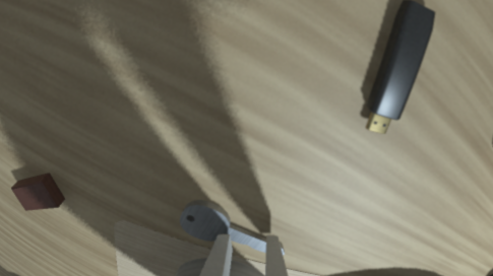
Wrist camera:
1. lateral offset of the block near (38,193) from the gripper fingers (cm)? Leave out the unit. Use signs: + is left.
11.2
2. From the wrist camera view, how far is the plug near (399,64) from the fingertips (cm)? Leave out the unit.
9.4
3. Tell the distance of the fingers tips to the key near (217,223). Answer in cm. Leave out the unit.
1.7
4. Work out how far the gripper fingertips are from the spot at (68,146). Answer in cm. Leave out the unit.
9.5
